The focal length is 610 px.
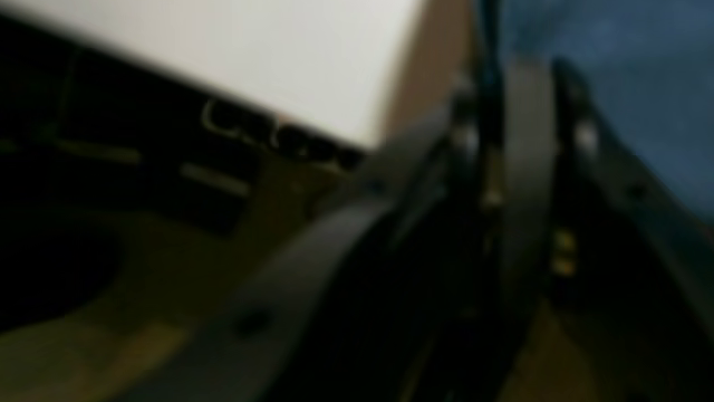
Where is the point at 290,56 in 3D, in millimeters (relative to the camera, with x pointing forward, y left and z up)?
(139, 14, 32)

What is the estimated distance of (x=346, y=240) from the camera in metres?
0.079

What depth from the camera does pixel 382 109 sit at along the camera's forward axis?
14.3cm

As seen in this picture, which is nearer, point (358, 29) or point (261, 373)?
point (261, 373)

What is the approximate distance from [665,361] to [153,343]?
3.069 feet

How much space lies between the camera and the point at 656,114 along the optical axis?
0.139 meters

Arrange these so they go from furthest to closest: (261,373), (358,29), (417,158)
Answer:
(358,29) > (417,158) > (261,373)

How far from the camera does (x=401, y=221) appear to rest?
0.271 ft

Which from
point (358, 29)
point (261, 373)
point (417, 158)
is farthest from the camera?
point (358, 29)

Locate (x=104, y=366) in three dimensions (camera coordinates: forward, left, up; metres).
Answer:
(0.944, 0.325, -0.216)

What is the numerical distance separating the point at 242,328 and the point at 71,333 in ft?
3.085

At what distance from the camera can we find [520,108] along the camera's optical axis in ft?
0.328

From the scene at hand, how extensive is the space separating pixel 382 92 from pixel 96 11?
0.195ft

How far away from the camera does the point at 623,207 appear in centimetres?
7.7

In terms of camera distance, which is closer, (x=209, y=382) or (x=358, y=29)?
(x=209, y=382)

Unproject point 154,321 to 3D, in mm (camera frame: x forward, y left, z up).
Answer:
(929, 261, -157)

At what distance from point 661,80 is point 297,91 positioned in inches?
3.46

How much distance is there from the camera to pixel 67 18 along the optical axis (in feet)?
0.446

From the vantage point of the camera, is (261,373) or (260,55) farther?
(260,55)

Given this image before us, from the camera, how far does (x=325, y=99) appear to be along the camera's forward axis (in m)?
0.142

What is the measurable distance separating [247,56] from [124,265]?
0.818 m

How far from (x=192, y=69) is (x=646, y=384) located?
110 millimetres

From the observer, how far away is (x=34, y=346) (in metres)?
0.930
